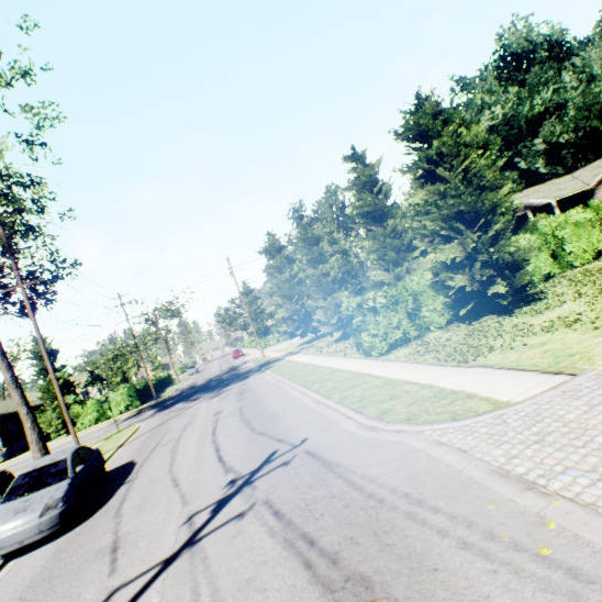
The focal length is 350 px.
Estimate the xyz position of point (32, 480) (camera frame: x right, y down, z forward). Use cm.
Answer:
(-745, 498, 971)

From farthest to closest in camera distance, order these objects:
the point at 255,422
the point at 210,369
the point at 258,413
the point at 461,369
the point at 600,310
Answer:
1. the point at 210,369
2. the point at 258,413
3. the point at 255,422
4. the point at 600,310
5. the point at 461,369

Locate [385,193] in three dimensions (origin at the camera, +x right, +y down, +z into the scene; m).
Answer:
(5.59, -7.12, 23.45)

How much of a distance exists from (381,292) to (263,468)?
9793mm

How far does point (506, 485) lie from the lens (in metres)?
4.44

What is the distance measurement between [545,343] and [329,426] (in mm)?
6023

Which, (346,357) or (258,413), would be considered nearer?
(258,413)

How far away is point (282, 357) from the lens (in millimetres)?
30820

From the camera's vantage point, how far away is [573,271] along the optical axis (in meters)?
17.6

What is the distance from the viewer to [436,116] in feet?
48.4

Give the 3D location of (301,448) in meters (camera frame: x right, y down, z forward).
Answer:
(0.01, 3.52, 8.36)

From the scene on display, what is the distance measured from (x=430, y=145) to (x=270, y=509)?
47.8ft

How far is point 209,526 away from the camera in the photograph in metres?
6.28

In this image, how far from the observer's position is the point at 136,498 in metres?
9.29

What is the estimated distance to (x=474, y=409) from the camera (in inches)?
264

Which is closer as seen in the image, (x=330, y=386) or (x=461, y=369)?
(x=461, y=369)

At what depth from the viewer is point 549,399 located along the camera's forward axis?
6077mm

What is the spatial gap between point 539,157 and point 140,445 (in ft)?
215

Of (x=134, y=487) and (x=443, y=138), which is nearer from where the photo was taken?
(x=134, y=487)

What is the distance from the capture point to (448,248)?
14.2 m

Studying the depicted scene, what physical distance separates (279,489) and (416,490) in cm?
280

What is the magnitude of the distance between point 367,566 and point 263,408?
34.9 feet

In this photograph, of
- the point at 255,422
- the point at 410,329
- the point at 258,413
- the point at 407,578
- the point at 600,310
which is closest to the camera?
the point at 407,578
